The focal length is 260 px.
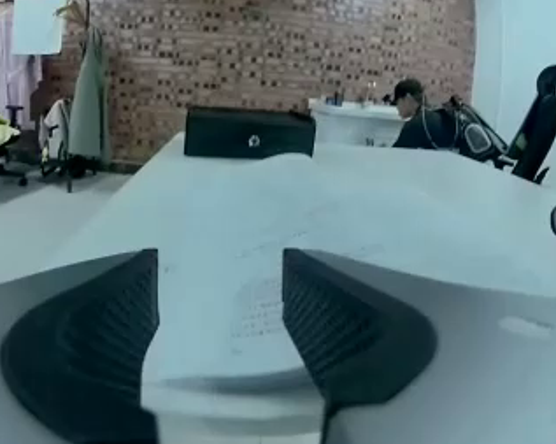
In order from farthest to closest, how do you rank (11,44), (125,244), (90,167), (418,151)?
(90,167) > (11,44) > (418,151) > (125,244)

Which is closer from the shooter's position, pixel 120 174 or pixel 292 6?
pixel 292 6

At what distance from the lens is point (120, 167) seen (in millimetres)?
2105

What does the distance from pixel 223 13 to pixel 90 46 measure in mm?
1105

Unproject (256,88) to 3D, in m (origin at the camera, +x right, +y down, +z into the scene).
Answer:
(-0.144, -1.082, 1.984)

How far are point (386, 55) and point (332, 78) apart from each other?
0.576m

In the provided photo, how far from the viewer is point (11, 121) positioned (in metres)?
1.304

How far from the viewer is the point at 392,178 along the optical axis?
0.471 metres

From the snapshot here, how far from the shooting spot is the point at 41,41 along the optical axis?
1.115m

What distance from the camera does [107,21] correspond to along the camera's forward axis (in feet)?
4.752

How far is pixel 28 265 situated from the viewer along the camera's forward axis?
998mm

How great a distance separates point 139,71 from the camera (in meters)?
1.726

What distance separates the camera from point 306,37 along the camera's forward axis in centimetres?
184.0

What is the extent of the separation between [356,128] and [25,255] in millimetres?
2207

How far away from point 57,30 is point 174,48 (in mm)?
961

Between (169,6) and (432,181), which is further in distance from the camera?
(169,6)

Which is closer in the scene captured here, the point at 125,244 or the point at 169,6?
the point at 125,244

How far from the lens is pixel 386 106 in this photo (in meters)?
2.233

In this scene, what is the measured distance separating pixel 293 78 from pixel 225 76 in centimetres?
58.4

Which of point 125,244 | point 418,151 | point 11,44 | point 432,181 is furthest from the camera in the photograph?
point 11,44

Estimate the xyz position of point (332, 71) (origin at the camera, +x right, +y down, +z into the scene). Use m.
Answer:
(0.517, -1.235, 2.020)

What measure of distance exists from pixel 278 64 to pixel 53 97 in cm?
210.5

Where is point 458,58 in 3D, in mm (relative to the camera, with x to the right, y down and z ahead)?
(1925, -1440, 2167)
